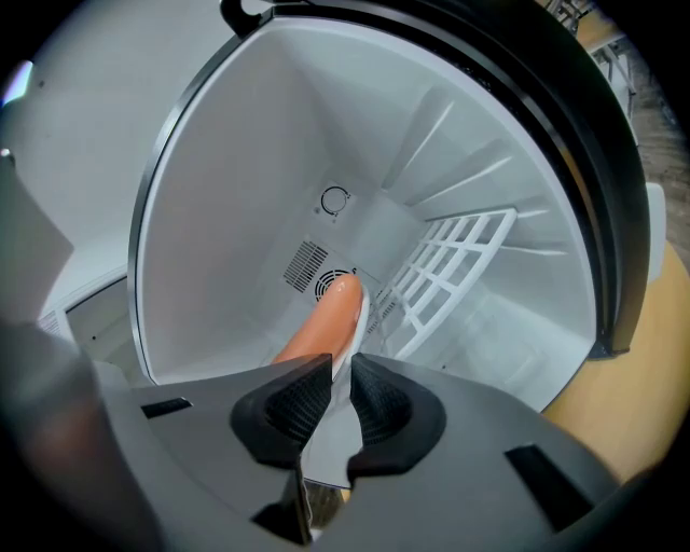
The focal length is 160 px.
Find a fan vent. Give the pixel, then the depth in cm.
column 306, row 265, 28 centimeters
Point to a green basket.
Not in this picture.
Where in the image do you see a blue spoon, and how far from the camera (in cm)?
No blue spoon visible.
